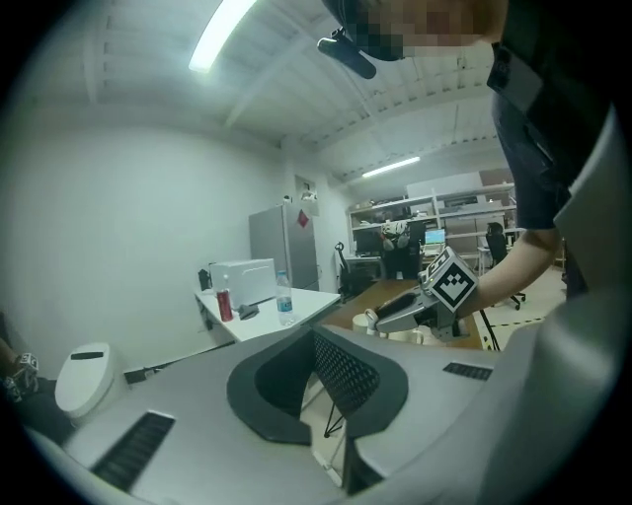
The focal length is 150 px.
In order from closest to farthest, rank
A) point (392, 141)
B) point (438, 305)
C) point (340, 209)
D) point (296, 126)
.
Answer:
point (438, 305), point (296, 126), point (392, 141), point (340, 209)

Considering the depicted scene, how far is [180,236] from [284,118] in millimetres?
2066

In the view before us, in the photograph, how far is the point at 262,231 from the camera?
149.2cm

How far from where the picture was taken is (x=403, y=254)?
1560mm

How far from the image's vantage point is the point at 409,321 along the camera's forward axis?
218mm

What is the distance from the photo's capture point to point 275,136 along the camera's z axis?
6.870 ft

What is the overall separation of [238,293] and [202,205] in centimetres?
113.1

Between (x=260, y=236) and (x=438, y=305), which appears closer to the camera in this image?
(x=438, y=305)

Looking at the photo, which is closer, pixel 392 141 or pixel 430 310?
pixel 430 310

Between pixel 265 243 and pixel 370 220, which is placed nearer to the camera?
pixel 265 243

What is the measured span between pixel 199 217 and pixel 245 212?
52.5 cm

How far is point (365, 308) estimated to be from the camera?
72.1 cm

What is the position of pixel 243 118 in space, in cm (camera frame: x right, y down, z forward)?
(-94.1, -181.7, 157.6)

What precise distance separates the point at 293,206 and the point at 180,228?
1124mm

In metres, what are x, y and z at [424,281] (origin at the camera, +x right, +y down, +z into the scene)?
(0.216, 0.063, 0.241)

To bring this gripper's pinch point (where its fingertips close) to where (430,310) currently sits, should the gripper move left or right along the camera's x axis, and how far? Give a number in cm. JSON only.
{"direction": "right", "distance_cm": 19.2}

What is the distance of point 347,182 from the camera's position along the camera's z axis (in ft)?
12.806

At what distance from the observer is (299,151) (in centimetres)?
226.2

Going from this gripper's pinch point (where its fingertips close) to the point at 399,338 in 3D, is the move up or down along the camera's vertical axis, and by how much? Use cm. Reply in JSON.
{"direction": "down", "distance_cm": 20.3}

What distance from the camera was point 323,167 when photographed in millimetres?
2811

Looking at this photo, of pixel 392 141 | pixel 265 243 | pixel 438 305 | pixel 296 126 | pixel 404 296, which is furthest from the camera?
pixel 392 141

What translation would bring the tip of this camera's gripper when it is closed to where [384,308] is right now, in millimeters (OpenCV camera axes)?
(145, 71, 169)

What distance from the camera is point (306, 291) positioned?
104.2cm

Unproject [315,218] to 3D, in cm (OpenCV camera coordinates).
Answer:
(7.4, -49.6, 240.3)

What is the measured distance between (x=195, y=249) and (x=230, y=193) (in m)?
0.732

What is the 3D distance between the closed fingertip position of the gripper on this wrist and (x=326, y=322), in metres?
0.574

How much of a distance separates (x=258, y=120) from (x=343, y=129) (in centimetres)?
137.1
